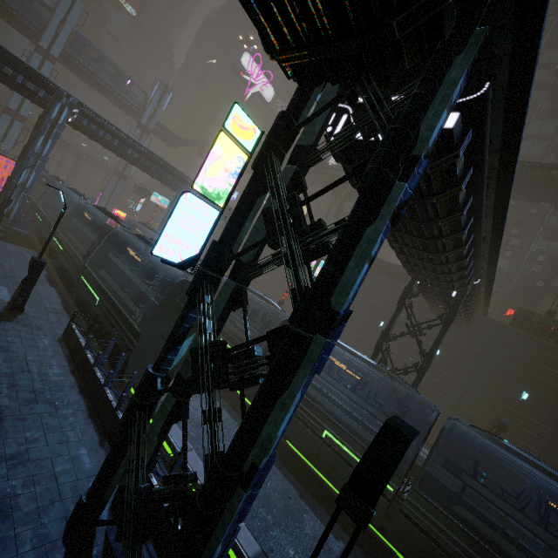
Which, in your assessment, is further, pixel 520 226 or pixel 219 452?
pixel 520 226

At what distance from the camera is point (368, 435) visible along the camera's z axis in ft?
38.4

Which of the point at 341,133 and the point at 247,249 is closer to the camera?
the point at 247,249

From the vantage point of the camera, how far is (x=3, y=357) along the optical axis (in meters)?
9.34

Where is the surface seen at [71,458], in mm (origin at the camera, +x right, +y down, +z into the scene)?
(-5366, 4643, 7230)

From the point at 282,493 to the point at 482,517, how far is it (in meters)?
7.82

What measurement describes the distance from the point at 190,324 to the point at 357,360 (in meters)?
27.3

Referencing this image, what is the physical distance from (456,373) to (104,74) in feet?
200

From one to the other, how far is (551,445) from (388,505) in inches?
757

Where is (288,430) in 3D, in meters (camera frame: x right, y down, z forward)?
(0.45, 7.42, 13.68)

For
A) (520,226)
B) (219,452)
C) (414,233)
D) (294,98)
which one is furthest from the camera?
(520,226)

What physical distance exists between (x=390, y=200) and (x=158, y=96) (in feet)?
187

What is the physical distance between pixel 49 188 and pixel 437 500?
3916 centimetres

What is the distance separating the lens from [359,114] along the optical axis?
6043mm

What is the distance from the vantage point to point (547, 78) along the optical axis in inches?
1487

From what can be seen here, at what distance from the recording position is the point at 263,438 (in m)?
4.48

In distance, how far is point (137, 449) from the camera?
553cm

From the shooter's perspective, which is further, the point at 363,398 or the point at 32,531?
the point at 363,398

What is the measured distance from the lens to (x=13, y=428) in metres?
7.21

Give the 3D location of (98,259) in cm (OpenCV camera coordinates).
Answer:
(-1036, -112, 1598)

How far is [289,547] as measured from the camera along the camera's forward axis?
30.0ft

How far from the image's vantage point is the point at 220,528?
15.9 ft

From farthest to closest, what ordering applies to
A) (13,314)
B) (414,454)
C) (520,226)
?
(520,226) → (13,314) → (414,454)
